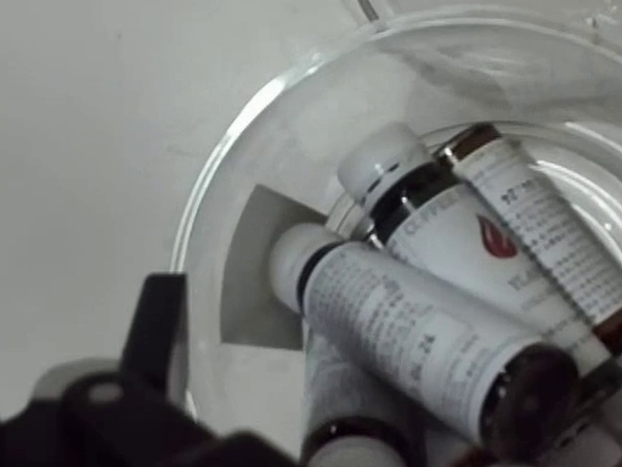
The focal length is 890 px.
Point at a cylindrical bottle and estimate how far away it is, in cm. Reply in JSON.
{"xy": [440, 232], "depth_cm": 20.1}
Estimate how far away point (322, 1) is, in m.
0.27
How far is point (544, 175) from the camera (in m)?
0.22
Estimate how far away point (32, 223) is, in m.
0.30
